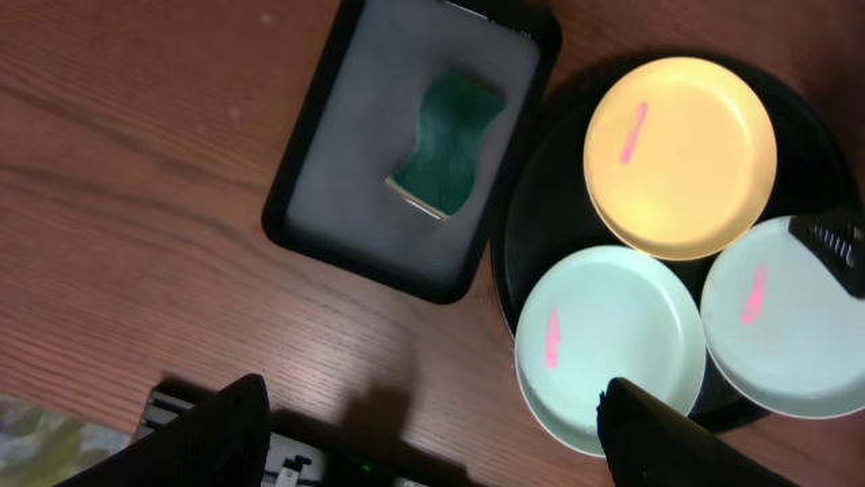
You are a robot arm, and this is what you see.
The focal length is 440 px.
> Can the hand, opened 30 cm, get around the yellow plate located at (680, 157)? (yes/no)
Yes.
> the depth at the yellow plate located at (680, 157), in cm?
It's 41.8 cm away.
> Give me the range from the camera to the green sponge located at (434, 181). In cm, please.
Roughly 38.2 cm.
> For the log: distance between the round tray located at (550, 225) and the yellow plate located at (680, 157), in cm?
Roughly 14.1 cm.
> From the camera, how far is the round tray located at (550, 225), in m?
0.418 m or so.
